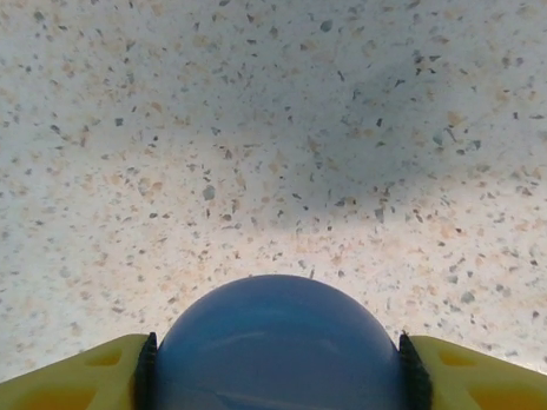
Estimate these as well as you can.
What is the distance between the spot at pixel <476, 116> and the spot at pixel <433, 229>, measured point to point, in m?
0.034 m
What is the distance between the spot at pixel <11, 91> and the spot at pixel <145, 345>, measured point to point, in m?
0.122 m
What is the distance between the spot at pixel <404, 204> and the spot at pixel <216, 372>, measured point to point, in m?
0.081 m
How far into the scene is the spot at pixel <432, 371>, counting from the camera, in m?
0.074 m
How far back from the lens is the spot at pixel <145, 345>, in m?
0.086 m
